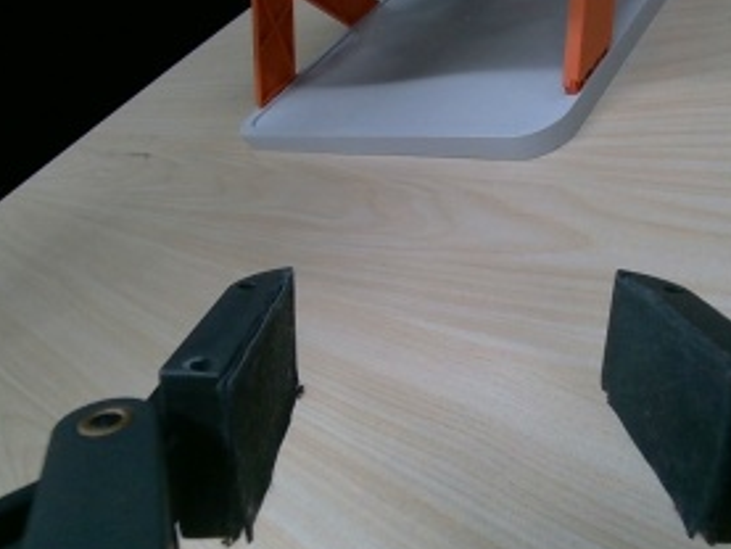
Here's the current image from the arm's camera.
- nearer of point <436, 141> and point <632, 447>: Point <632, 447>
- range offset point <362, 267> behind point <428, 510>: 9 cm
- point <513, 294>/point <273, 196> farther from lens: Point <273, 196>
- range to point <149, 355>: 27 cm
